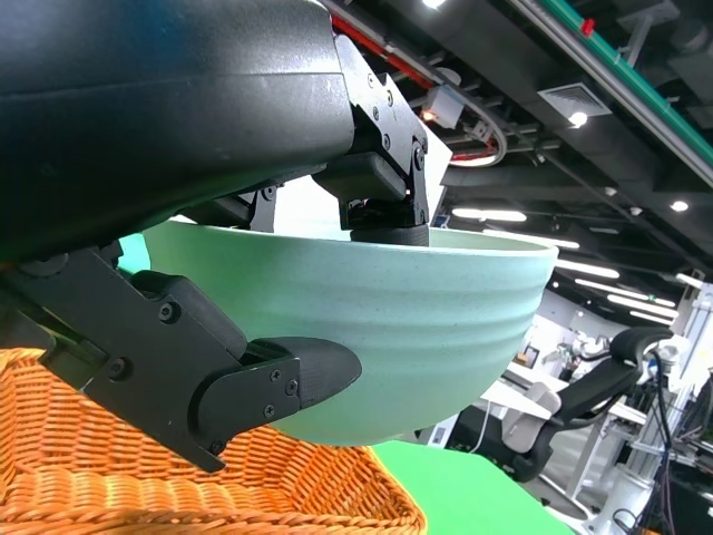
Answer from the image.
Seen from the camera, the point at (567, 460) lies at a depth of 337 centimetres.
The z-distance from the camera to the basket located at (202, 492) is 36 centimetres.
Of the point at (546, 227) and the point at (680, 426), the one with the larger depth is the point at (546, 227).
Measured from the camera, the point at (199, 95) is 8 centimetres away.
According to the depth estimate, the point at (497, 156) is 562 centimetres from the camera.
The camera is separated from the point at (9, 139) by 6 centimetres.
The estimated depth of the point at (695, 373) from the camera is 218 centimetres.
